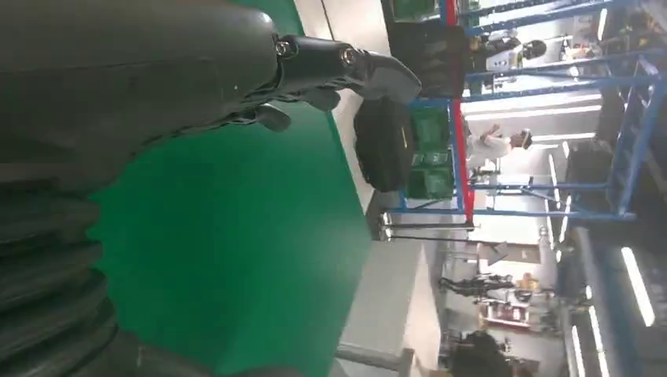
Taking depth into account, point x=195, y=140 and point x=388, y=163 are 57.0 cm apart.
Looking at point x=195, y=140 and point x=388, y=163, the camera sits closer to point x=195, y=140.
